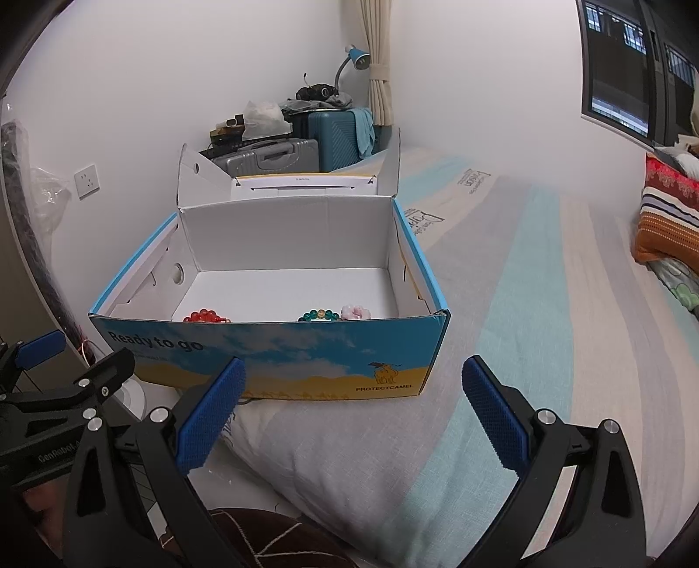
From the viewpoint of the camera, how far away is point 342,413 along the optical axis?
239mm

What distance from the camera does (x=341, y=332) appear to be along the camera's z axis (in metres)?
0.18

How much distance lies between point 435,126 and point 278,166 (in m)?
0.82

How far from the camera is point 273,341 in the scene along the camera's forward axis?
0.19 m

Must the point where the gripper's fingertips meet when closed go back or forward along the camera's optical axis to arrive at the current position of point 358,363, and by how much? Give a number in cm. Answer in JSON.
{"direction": "forward", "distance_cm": 8.1}

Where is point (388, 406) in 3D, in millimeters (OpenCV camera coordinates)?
(31, 119, 244)

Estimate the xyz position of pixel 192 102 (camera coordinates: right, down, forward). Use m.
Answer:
(-0.617, -0.684, 0.696)

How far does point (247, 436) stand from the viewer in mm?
234

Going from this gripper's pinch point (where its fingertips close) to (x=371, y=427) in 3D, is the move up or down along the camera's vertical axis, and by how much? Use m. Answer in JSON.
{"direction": "down", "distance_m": 0.097}

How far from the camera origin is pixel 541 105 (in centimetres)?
78.6

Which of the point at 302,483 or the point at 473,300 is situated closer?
the point at 302,483

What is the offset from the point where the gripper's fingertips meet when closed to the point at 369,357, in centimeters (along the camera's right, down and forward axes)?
(0.9, 2.0, 7.6)

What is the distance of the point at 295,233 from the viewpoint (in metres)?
0.39

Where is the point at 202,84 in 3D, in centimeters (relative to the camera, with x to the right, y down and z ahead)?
(-59.0, -76.8, 68.5)

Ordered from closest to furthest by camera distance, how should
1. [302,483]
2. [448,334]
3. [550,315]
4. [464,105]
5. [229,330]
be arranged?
[229,330]
[302,483]
[448,334]
[550,315]
[464,105]

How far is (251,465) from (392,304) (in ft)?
0.91

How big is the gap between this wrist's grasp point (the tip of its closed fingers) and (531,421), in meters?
0.09

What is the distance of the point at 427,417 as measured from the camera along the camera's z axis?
232mm

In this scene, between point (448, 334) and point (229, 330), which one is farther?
point (448, 334)

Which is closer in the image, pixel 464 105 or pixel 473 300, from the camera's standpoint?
pixel 473 300

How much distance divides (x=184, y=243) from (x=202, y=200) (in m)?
0.11

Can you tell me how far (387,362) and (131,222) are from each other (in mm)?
1007

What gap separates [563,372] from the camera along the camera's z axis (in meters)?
0.25

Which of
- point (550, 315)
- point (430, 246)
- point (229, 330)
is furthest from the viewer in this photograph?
point (430, 246)

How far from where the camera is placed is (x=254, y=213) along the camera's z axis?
0.36 m

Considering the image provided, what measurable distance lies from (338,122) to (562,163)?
40.59 inches

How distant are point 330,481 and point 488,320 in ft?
0.92
